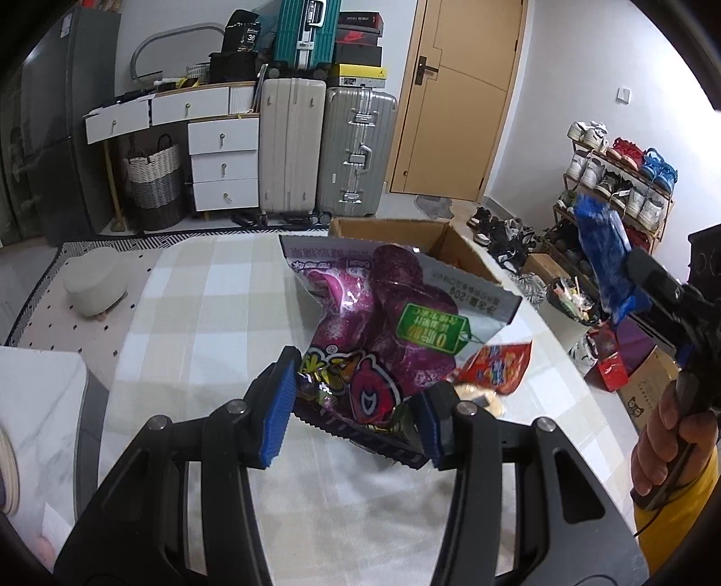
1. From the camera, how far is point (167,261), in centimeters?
I'd say 49.6 centimeters.
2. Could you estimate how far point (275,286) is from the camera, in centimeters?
49.0 centimeters from the camera.
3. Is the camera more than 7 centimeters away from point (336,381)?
Yes.
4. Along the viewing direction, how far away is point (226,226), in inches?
Close to 64.3 inches.
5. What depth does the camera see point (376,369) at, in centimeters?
Roughly 9.5 centimeters from the viewpoint.
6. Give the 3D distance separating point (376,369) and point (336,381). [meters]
Best guess: 0.019 meters.
